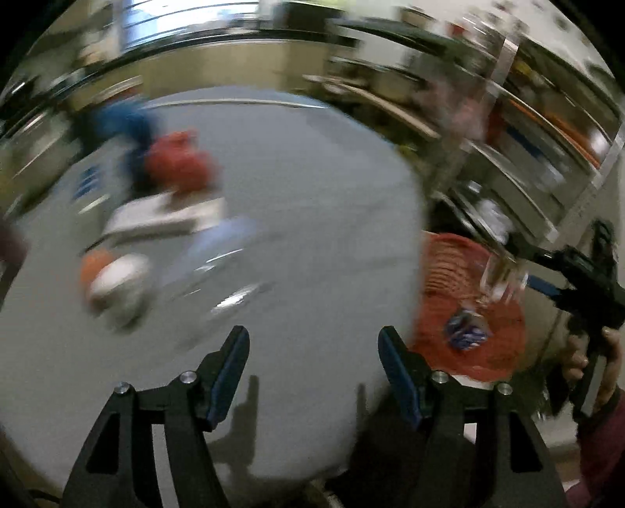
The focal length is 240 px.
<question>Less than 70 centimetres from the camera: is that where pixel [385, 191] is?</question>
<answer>Yes</answer>
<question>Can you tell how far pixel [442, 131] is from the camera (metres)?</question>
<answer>Pixel [442, 131] sits about 0.471 metres away.</answer>
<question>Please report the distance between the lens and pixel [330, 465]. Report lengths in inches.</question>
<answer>Roughly 5.2 inches.</answer>
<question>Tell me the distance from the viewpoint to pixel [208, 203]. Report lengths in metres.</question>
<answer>It's about 0.249 metres away.</answer>
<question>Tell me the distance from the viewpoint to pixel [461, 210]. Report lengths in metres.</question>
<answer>It's roughly 0.578 metres from the lens.</answer>
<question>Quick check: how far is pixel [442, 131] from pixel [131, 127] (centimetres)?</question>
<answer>Roughly 63.8 centimetres.</answer>
